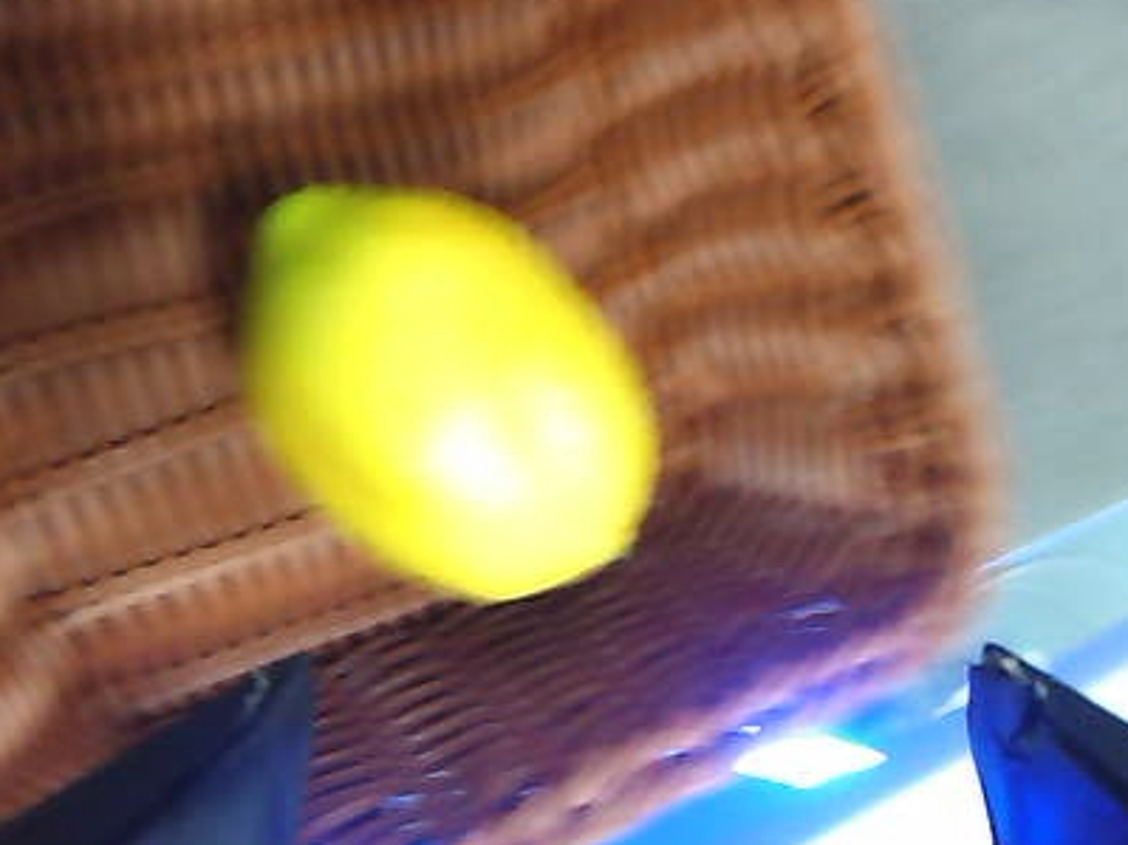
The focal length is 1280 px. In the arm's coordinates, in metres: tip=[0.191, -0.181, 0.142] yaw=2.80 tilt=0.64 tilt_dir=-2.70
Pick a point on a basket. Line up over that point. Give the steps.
Basket: at (49, 24)
Where the gripper would land: (334, 621)
Gap right in the picture ~ -0.052 m
Gap up in the picture ~ 0.106 m
Picture right, in the arm's axes = (cos(yaw), sin(yaw)) = (cos(2.80), sin(2.80)) = (-0.942, 0.335)
Picture up, in the arm's axes = (-sin(yaw), cos(yaw)) = (-0.335, -0.942)
Move = gap right * picture right + gap up * picture up = -0.052 * (-0.942, 0.335) + 0.106 * (-0.335, -0.942) = (0.013, -0.117) m
Target = tip + move = (0.191, -0.181) + (0.013, -0.117) = (0.204, -0.298) m
Distance to move = sqrt(0.013**2 + (-0.117)**2) = 0.118 m
Lined up before moving (within 0.02 m)? 0.118 >= 0.02, so no
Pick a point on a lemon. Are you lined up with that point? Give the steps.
Lemon: at (445, 391)
Where the gripper would land: (334, 621)
Gap right in the picture ~ 0.005 m
Gap up in the picture ~ 0.040 m
Picture right, in the arm's axes = (cos(yaw), sin(yaw)) = (cos(2.80), sin(2.80)) = (-0.942, 0.335)
Picture up, in the arm's axes = (-sin(yaw), cos(yaw)) = (-0.335, -0.942)
Move = gap right * picture right + gap up * picture up = 0.005 * (-0.942, 0.335) + 0.040 * (-0.335, -0.942) = (-0.018, -0.036) m
Target = tip + move = (0.191, -0.181) + (-0.018, -0.036) = (0.173, -0.217) m
Distance to move = sqrt((-0.018)**2 + (-0.036)**2) = 0.040 m
Lined up (within 0.02 m)? 0.040 >= 0.02, so no
